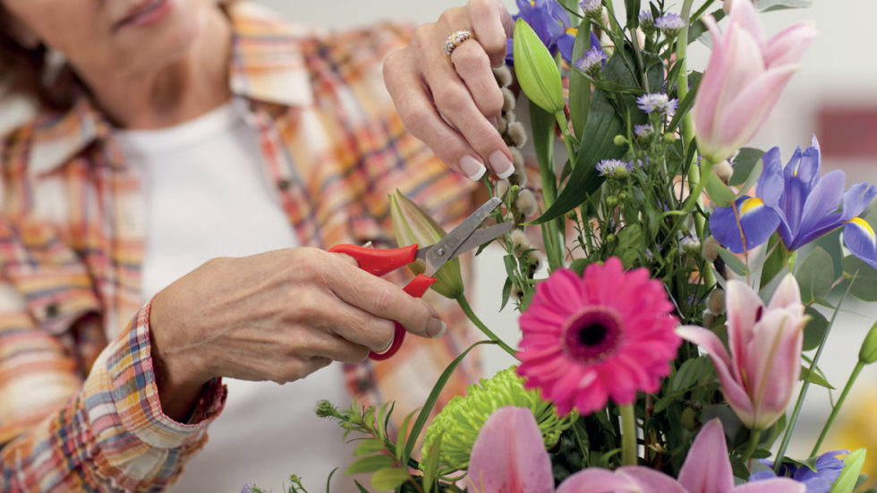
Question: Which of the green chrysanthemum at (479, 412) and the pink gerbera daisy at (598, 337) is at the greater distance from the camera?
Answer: The green chrysanthemum.

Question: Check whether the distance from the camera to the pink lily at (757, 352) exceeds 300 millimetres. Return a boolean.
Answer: True

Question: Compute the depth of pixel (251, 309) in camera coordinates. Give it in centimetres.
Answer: About 92.9 centimetres.

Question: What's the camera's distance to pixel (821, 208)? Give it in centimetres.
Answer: About 68.2 centimetres.

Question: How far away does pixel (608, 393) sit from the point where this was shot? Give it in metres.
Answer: About 0.562 metres.

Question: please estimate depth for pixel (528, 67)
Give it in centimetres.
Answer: About 73.9 centimetres.

